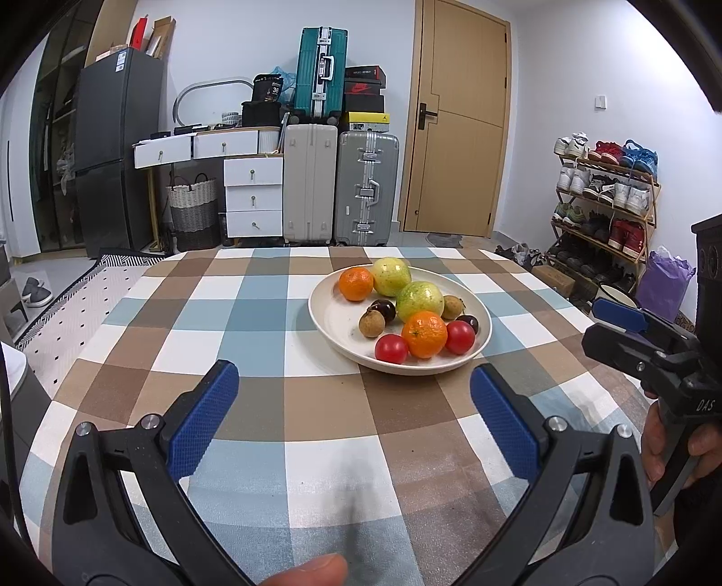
Of the surface at [576, 363] and the surface at [449, 501], the shallower in depth is the surface at [449, 501].
The surface at [258, 342] sits 0.26 metres from the camera.
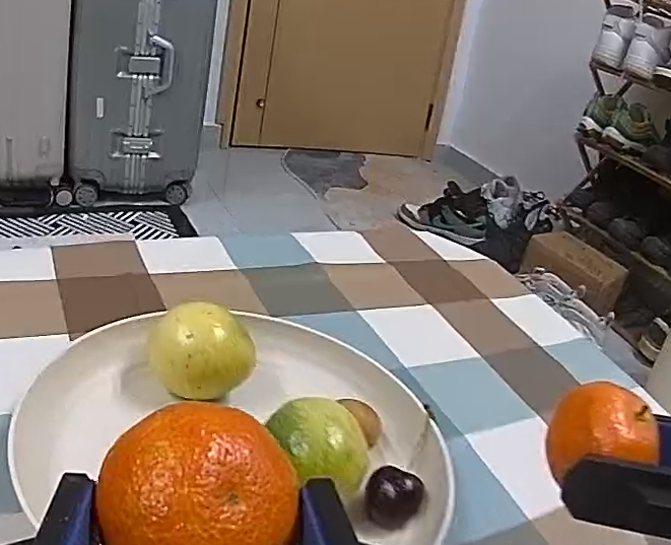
Of the surface at [413, 454] and the surface at [124, 116], the shallower in depth is the surface at [413, 454].
The surface at [271, 32] sits 2.02 metres from the camera.
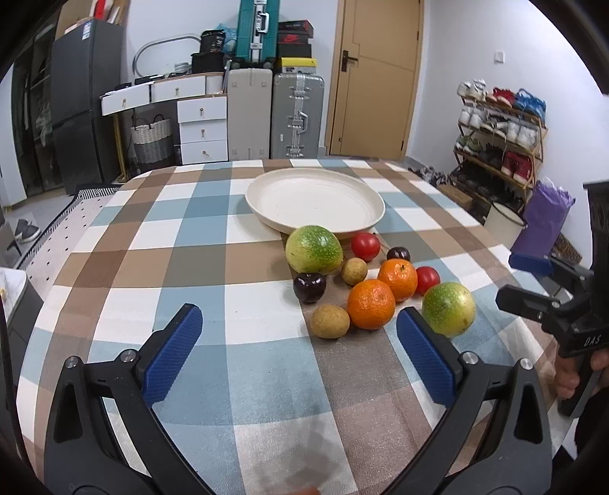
Of the surface at [434, 139] and the surface at [440, 226], the shallower in depth is the surface at [440, 226].
The surface at [373, 156] sits 2.24 metres from the camera.
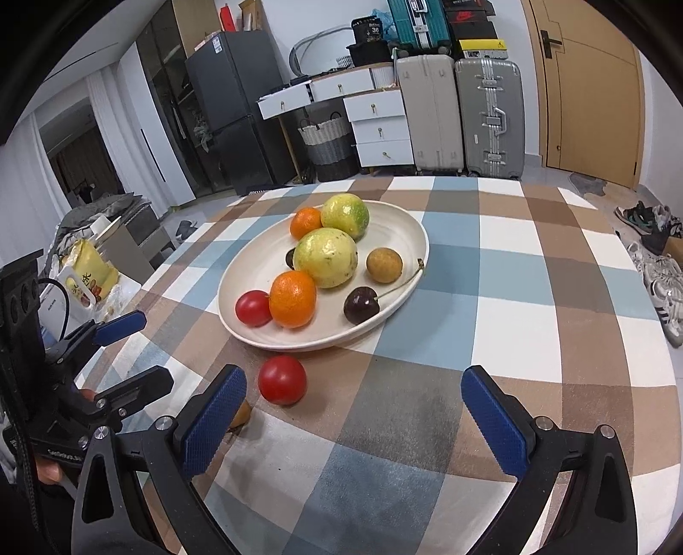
Of the surface at [430, 246] and the surface at [160, 423], the shallower in depth is the surface at [160, 423].
The surface at [316, 353] sits 0.18 metres from the camera.
